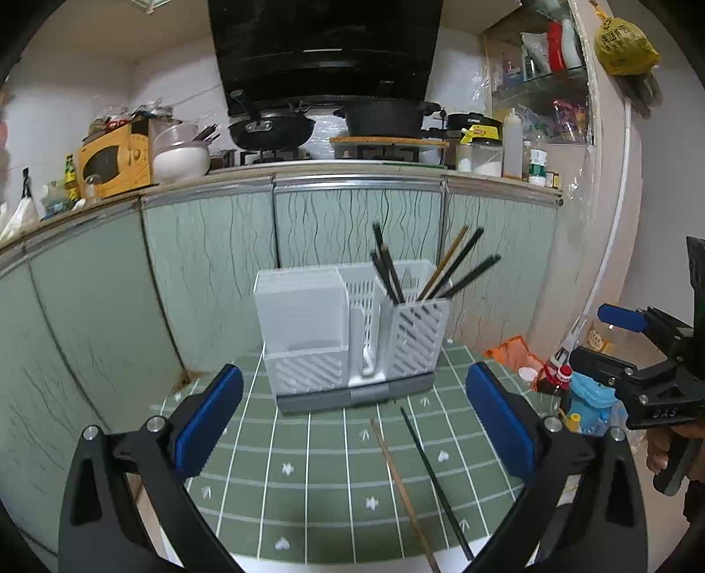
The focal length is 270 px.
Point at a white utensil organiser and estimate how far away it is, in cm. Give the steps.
Pixel: (334, 331)
Endpoints: (262, 334), (447, 319)
Apparent size = sqrt((447 - 262)^2 + (334 - 319)^2) = 186 px
Actual size ≈ 23.5 cm
Distance = focal length * actual size / apparent size = 270 * 23.5 / 186 = 34.1 cm
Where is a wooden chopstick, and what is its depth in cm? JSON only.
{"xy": [378, 434], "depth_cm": 32.4}
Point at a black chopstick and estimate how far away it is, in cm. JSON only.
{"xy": [432, 474], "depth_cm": 26.1}
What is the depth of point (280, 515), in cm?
21.2
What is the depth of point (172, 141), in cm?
56.8
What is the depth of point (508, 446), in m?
0.068
